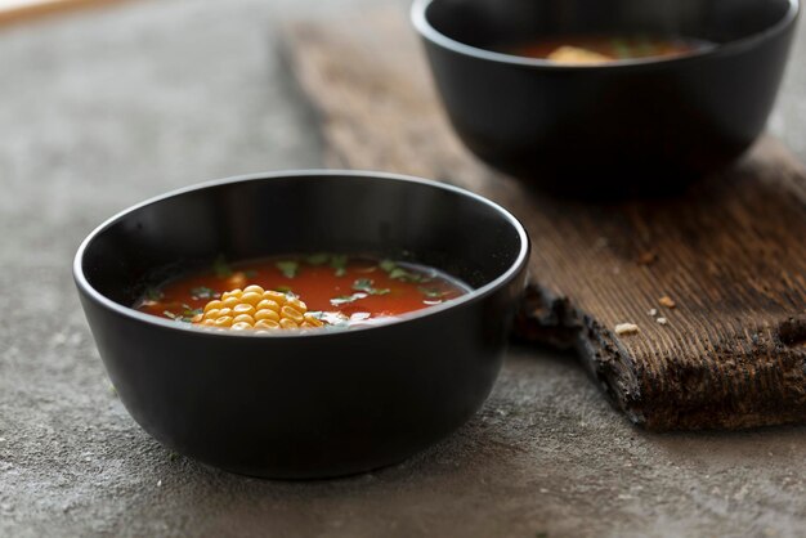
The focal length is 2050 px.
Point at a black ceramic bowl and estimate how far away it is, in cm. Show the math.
Pixel: (301, 370)
Endpoints: (93, 331), (514, 308)
Apparent span = sqrt((514 - 93)^2 + (331 - 308)^2) = 422 px
Physical span: about 13.9 cm
Distance = focal length * physical span / apparent span = 2050 * 13.9 / 422 = 67.5 cm
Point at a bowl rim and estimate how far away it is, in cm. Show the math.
Pixel: (300, 335)
Endpoints: (72, 269), (528, 242)
Apparent span = sqrt((528 - 72)^2 + (269 - 242)^2) = 457 px
Physical span: about 15.1 cm
Distance = focal length * physical span / apparent span = 2050 * 15.1 / 457 = 67.7 cm
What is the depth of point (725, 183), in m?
0.890
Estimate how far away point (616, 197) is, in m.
0.870
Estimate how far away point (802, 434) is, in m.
0.721
